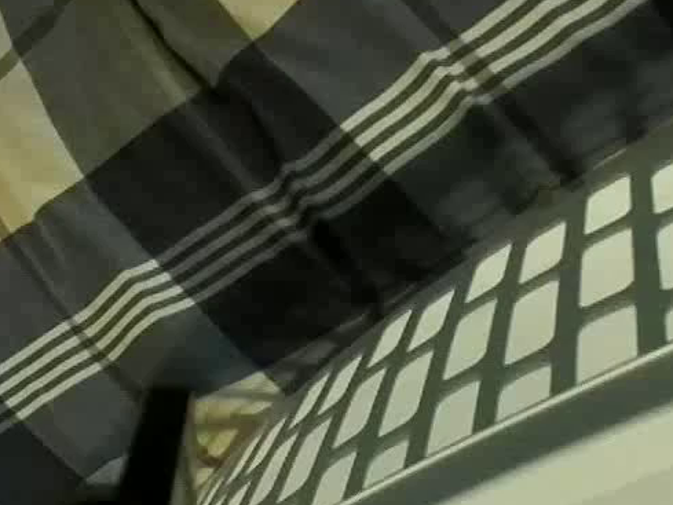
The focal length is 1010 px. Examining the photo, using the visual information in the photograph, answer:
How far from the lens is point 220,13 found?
1.620 feet

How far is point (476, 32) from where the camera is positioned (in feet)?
1.541

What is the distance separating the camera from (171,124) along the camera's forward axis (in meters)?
0.523

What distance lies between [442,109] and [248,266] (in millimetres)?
143

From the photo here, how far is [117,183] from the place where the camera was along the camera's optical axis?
0.546 metres

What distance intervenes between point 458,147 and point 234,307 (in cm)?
16.2

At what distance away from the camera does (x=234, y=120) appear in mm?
515

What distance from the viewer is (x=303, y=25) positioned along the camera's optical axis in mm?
485

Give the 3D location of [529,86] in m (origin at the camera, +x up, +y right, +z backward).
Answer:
(0.077, 0.089, -0.480)

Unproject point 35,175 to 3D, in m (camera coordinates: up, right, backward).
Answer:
(0.043, -0.169, -0.558)

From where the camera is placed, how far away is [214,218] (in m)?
0.546

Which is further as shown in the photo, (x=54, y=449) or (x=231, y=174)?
(x=54, y=449)

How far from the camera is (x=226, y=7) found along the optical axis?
492 mm

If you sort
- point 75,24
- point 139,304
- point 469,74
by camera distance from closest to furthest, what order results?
point 469,74 → point 75,24 → point 139,304

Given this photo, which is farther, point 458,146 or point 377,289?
point 377,289

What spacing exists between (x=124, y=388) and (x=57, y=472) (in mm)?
91

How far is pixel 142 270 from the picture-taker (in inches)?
22.46

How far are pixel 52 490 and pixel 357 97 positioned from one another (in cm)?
34.7

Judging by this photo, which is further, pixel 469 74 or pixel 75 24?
pixel 75 24

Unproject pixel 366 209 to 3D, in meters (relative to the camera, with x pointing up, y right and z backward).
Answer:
(0.022, 0.015, -0.530)

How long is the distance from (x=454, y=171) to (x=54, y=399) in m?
0.290

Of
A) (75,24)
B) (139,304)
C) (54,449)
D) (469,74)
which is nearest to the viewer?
(469,74)

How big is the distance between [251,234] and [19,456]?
0.236 meters
